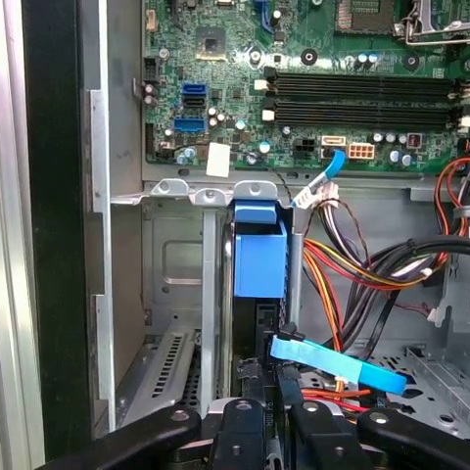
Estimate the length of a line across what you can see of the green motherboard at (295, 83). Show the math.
Actual size ~ 23.0 cm
Opposite edges: (144, 81), (461, 87)
Size in pixels = sqrt((461 - 144)**2 + (87 - 81)**2) = 317 px
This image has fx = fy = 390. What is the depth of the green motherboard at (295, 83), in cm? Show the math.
Distance from the camera = focal length * actual size / size in pixels = 390 * 23.0 / 317 = 28.3 cm
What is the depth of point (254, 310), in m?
0.169
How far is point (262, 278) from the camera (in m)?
0.162
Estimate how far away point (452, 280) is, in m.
0.266
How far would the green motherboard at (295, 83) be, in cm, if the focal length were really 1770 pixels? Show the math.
Distance from the camera = focal length * actual size / size in pixels = 1770 * 23.0 / 317 = 128.4 cm
